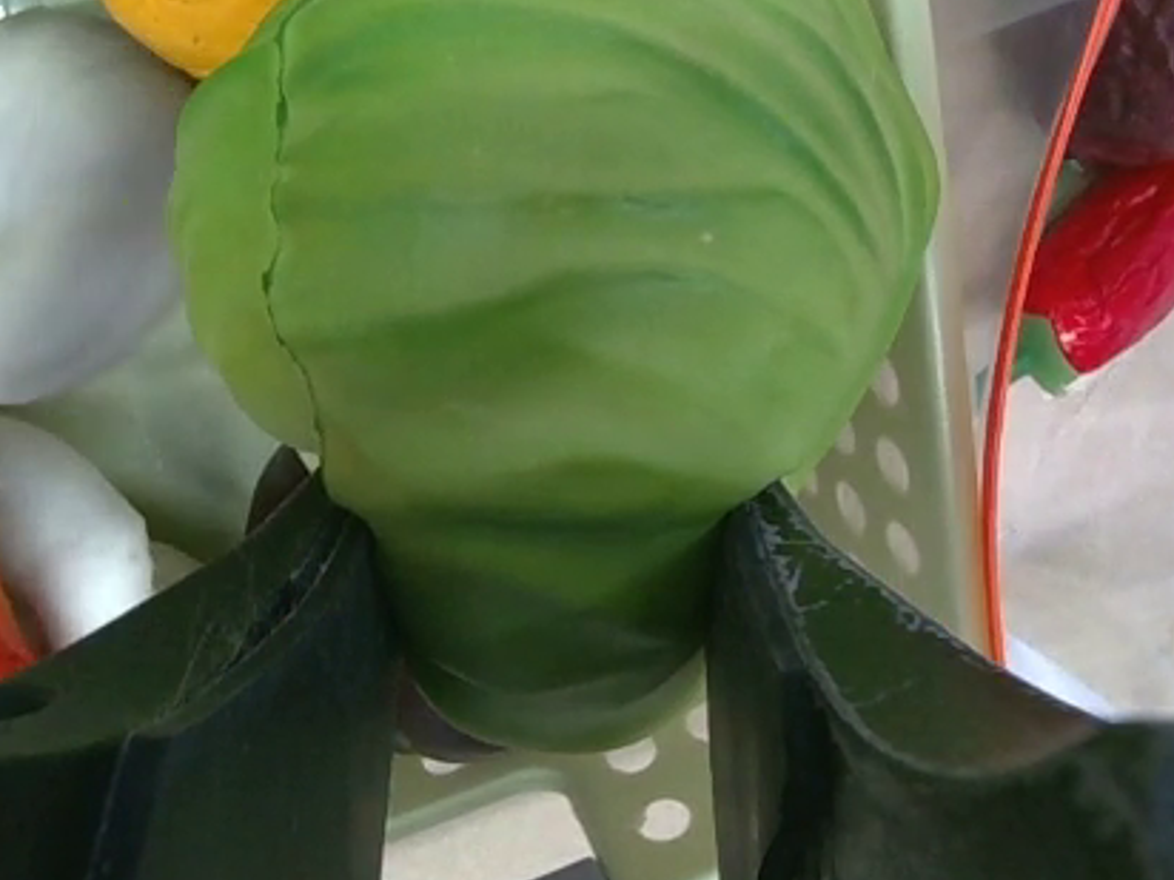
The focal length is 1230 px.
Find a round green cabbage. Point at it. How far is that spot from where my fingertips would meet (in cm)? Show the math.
Where the fingertips would meet: at (563, 462), depth ≈ 14.8 cm
Round green cabbage: at (551, 195), depth ≈ 10.4 cm
Forward = object depth - fingertip depth = 10.4 - 14.8 = -4.4 cm
Right of the fingertips ≈ 0.1 cm
Down from the fingertips ≈ -3.0 cm
Straight-line distance = √(forward² + right² + down²) = √((-4.4)² + 0.1² + (-3.0)²) = 5.3 cm
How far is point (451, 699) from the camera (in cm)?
12.5
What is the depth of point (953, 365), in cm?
17.4
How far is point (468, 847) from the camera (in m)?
0.194
